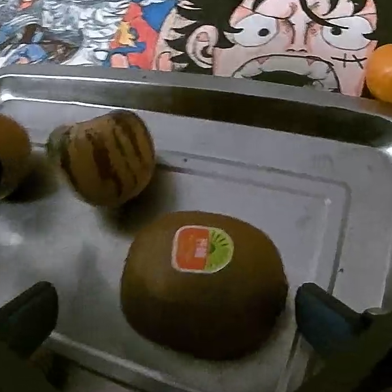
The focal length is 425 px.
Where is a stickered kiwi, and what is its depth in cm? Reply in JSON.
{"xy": [203, 291], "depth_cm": 14.2}
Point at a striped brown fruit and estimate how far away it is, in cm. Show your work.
Pixel: (110, 160)
Edges: (70, 182), (146, 125)
Size in the image = sqrt((146 - 70)**2 + (182 - 125)**2) = 95 px
Real size ~ 4.5 cm
Distance from the camera = focal length * real size / size in the image = 425 * 4.5 / 95 = 20.1 cm
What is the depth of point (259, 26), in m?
0.250
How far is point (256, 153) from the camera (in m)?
0.214
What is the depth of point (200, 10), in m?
0.270
